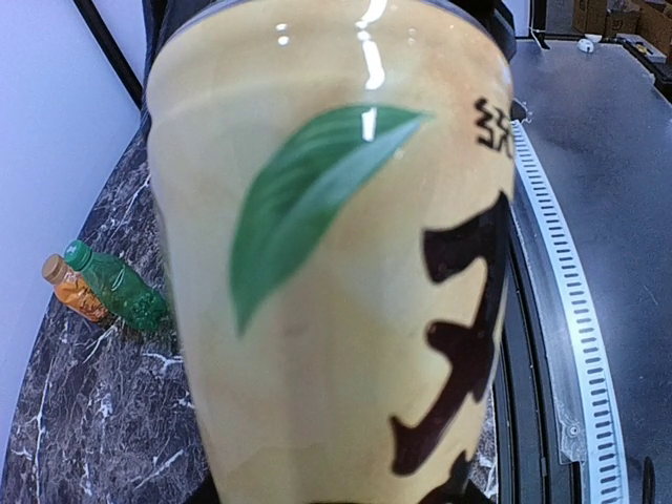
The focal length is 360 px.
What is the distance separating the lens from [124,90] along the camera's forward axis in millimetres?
790

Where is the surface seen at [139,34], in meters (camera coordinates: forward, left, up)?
(0.704, 0.473, 0.550)

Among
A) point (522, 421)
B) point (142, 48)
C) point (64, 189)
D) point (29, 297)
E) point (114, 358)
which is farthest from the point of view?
point (142, 48)

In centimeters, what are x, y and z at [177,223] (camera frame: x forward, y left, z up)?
(6.0, 2.6, 0.5)

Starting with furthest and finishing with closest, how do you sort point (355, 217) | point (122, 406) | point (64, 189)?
point (64, 189) → point (122, 406) → point (355, 217)

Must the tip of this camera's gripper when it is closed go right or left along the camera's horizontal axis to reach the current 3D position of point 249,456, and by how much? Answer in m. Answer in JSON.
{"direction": "left", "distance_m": 0.017}

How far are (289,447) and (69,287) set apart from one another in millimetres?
493

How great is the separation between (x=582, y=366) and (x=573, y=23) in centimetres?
330.8

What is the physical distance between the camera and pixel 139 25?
68.6 centimetres

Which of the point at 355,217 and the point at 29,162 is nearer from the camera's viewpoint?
the point at 355,217

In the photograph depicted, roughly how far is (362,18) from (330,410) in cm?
6.6

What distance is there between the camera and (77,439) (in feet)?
1.183

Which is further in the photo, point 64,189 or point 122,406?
point 64,189

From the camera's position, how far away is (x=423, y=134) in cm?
5.5

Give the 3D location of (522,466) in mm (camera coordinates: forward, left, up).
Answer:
(63, -44, -48)

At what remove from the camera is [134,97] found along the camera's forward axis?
2.701ft

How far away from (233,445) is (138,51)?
99.8cm

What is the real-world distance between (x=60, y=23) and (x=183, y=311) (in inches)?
36.69

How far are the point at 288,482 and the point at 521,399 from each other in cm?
30.7

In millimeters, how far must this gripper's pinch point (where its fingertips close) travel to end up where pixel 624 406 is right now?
332

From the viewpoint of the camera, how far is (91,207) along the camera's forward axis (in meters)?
0.686

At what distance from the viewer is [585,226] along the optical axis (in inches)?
14.16

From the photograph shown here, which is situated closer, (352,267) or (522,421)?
(352,267)

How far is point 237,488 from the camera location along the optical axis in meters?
0.062

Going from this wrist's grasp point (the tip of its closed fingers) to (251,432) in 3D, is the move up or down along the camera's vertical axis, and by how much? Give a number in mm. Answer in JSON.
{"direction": "up", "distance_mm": 21}

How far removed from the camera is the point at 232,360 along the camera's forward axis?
5.9 centimetres

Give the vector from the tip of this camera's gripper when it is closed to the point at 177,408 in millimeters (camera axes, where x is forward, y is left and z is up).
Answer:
(270, 173, -124)
